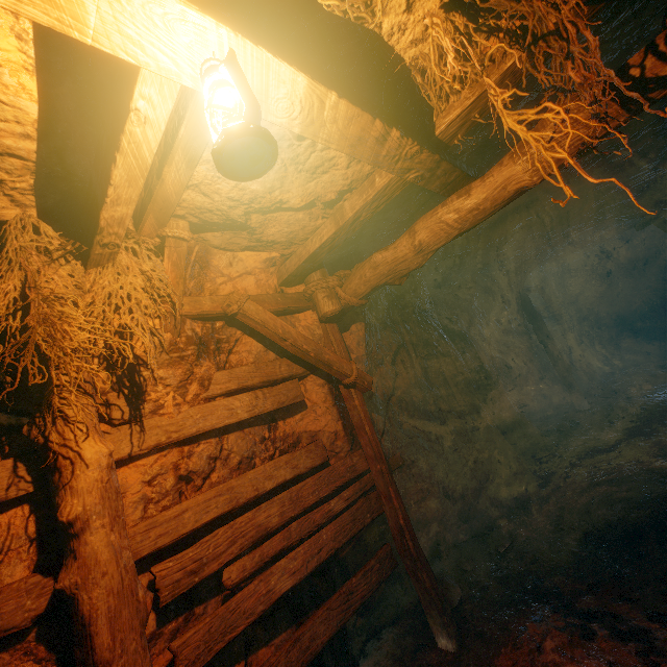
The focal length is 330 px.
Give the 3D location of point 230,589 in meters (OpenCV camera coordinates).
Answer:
(-0.80, 1.99, 2.60)

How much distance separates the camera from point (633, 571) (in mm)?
3500

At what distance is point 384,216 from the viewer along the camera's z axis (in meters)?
4.04

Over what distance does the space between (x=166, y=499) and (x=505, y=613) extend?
3651mm

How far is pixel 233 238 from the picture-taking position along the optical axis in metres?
3.28

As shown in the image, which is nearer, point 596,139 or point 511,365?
point 596,139

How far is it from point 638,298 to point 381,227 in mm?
13308

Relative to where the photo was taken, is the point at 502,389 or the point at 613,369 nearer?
the point at 502,389

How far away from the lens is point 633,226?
33.7 feet

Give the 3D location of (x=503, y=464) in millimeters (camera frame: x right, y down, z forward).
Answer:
(3054, 2344, 5977)

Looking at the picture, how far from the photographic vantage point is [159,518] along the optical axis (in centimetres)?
246

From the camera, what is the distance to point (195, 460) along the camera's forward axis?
2.96 meters

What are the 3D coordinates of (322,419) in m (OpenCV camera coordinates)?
(-0.13, 1.05, 4.08)

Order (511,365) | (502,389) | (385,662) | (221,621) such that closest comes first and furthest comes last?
(221,621)
(385,662)
(502,389)
(511,365)

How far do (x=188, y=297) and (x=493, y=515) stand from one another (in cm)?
575

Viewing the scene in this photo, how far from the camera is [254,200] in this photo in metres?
2.87

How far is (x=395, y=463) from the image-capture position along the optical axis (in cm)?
431

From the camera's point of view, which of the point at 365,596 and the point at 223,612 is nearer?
the point at 223,612

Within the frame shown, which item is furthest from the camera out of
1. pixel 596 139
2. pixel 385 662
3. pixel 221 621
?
pixel 385 662

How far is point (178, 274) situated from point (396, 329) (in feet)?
13.6

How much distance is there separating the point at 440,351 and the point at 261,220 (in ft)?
15.4

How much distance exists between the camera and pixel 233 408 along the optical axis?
3.19 m

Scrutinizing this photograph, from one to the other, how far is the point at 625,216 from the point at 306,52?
34.0ft
